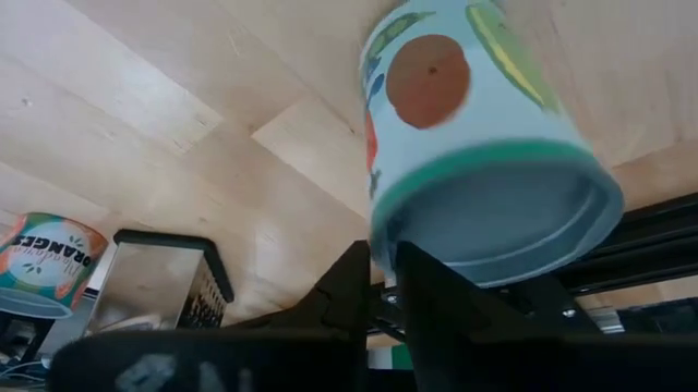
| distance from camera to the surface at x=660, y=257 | 22.6 cm. |
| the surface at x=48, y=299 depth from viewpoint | 23.9 cm. |
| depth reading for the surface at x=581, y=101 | 15.7 cm. |
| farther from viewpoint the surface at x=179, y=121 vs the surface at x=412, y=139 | The surface at x=179, y=121. |
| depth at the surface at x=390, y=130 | 9.7 cm. |
